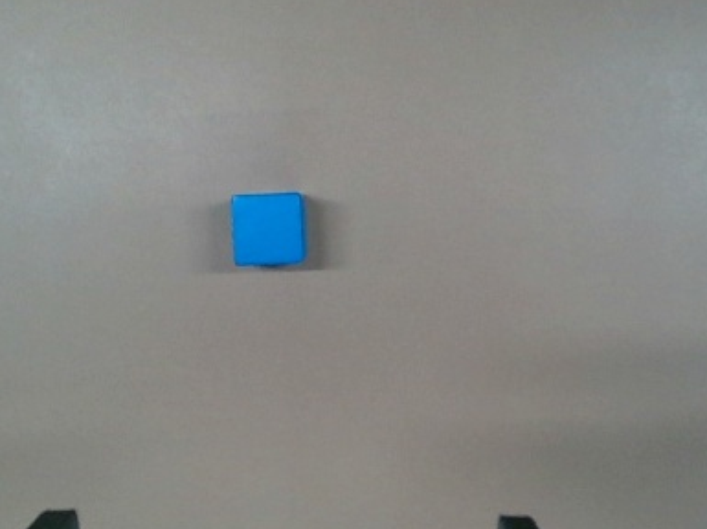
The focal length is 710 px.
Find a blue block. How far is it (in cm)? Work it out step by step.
Position in the image: (267, 217)
Edge pixels: (232, 229), (305, 229)
Size in pixels = 305 - 232 = 73 px
Actual size ≈ 5.1 cm
Distance = focal length · actual size / size in pixels = 710 · 5.1 / 73 = 49.6 cm
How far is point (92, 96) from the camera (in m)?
0.536
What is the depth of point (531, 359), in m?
0.550
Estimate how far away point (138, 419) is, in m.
0.561
